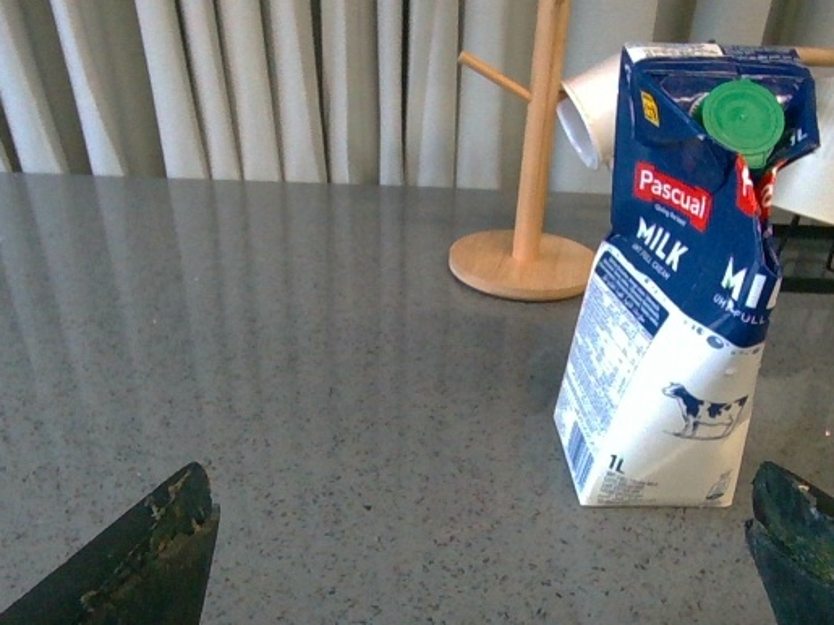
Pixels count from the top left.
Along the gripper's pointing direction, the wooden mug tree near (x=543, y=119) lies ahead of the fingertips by 40.0 cm.
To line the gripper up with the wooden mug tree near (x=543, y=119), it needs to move 8.5 cm to the right.
